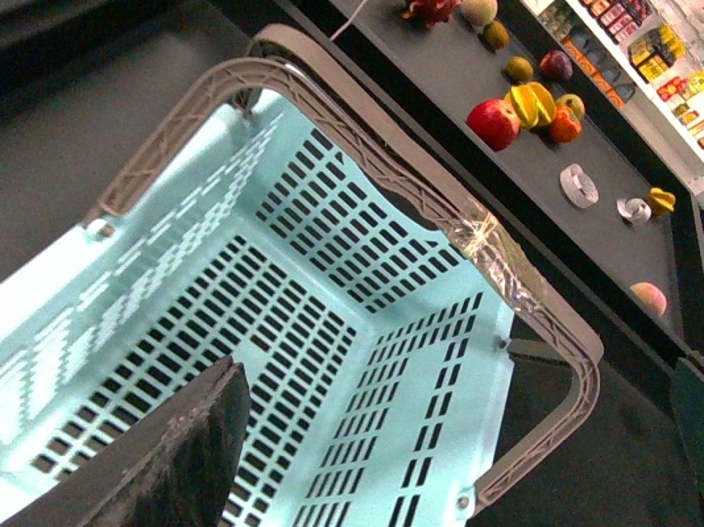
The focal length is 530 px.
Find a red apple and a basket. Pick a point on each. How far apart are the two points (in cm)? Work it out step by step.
Red apple: at (493, 120), depth ~ 99.3 cm
Basket: at (244, 240), depth ~ 56.2 cm
Difference across the image ~ 41.3 cm
Depth difference = 99.3 - 56.2 = 43.1 cm
Distance = sqrt(difference across the image**2 + depth difference**2) = sqrt(41.3**2 + 43.1**2) = 59.7 cm
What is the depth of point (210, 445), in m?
0.084
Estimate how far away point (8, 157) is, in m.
0.447
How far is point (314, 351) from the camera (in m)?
0.557
